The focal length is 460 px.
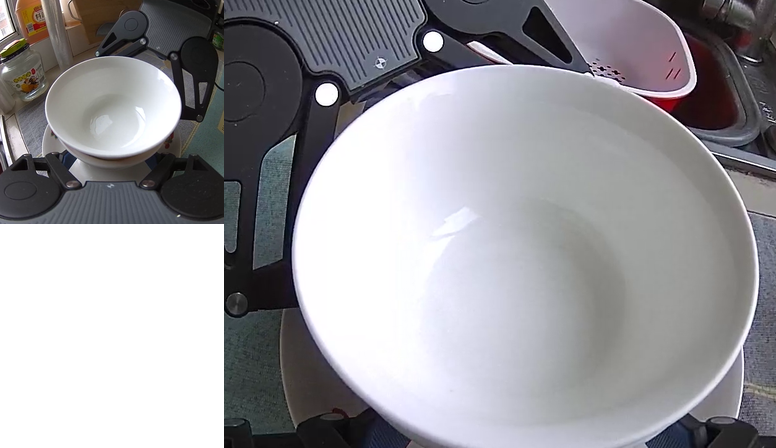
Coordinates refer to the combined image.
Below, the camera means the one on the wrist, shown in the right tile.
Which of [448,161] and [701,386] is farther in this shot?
[448,161]

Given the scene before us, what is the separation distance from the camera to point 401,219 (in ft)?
0.417

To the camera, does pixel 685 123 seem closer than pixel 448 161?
No

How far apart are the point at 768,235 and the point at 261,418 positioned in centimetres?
31.0

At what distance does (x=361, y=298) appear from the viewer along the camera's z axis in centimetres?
10.7

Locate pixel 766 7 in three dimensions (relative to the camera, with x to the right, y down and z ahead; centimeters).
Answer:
(26.4, -23.4, 37.8)

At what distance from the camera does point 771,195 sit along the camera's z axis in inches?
11.57

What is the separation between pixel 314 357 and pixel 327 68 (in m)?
0.102

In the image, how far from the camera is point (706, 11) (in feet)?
1.335

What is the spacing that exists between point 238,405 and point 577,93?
7.48 inches

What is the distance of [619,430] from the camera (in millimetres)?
75

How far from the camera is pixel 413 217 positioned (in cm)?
13.1

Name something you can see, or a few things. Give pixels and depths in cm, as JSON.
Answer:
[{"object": "pink colander", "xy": [626, 30], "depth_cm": 44.8}]

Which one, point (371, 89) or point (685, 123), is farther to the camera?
point (685, 123)

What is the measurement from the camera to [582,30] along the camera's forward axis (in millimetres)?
469

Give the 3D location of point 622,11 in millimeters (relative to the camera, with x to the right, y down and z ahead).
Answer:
(125, -231, 442)

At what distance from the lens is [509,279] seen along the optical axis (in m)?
0.135

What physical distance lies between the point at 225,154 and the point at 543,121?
0.094m
